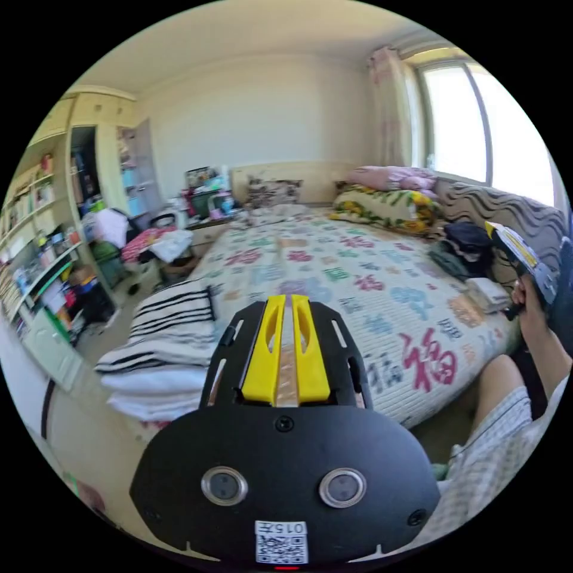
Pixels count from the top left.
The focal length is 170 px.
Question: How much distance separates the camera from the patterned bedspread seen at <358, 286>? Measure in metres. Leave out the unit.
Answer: 0.791

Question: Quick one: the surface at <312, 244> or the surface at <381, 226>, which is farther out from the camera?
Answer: surface at <381, 226>

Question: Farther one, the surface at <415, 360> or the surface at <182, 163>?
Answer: surface at <182, 163>

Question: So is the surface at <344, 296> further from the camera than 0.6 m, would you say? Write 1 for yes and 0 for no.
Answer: 1

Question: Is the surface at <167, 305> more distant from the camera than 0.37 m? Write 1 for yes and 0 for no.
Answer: 1

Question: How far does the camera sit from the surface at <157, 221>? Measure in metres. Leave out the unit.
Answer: 1.684

